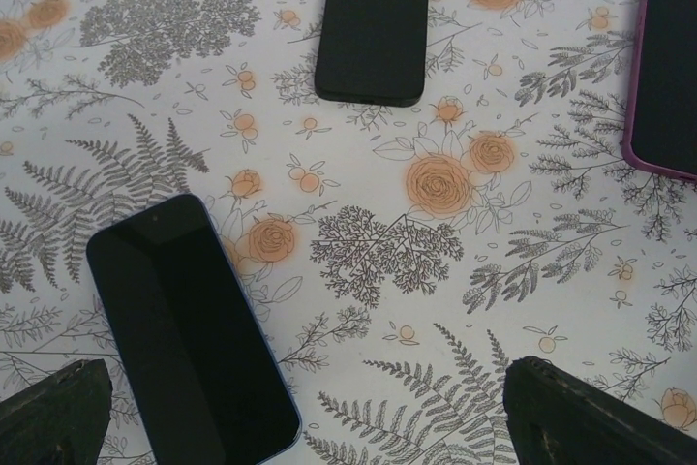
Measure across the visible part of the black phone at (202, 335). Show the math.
True size ≈ 7.0 cm
Opposite edges: (125, 370), (252, 314)
Apparent size = √((252 - 125)² + (370 - 314)²) = 139 px
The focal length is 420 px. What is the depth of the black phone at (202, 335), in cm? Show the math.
Depth = focal length · true size / apparent size = 420 · 7.0 / 139 = 21.2 cm
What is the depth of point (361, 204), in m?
0.248
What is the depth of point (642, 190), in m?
0.247
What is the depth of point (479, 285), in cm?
23.0
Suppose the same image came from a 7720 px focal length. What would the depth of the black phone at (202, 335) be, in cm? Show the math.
Depth = focal length · true size / apparent size = 7720 · 7.0 / 139 = 388.8 cm
